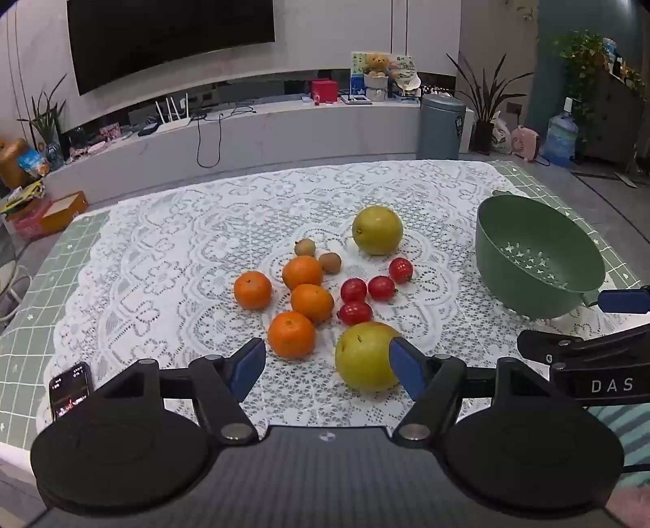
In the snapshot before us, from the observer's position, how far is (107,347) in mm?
295

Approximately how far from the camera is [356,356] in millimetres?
238

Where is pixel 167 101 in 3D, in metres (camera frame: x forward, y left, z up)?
(1.356, 0.904, 0.968)

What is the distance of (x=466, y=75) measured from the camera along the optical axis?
1.54 metres

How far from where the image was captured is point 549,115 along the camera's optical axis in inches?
70.29

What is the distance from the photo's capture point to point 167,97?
4.474ft

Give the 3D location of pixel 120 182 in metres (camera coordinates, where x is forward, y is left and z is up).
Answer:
(1.416, 1.203, 0.517)

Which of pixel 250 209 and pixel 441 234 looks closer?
pixel 441 234

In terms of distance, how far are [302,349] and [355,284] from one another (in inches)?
3.79

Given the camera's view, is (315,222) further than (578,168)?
No

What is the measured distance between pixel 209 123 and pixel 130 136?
56.4 cm

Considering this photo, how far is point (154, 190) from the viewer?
1.47 meters

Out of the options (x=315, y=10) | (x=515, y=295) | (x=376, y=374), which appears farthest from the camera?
(x=315, y=10)

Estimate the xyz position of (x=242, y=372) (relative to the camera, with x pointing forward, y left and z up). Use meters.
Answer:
(0.108, 0.032, -0.038)

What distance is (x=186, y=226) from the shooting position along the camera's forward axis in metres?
0.47

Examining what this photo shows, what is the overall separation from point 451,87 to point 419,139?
588mm

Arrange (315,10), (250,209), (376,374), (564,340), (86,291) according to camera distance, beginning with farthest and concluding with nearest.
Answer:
(315,10), (250,209), (86,291), (376,374), (564,340)

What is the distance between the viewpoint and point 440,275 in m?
0.37

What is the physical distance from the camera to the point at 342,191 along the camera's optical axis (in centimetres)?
53.5

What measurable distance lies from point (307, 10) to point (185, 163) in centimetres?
110.5

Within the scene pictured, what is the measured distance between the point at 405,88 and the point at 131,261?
174.8 centimetres

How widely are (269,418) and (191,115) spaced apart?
5.753ft

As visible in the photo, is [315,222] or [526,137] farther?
[526,137]
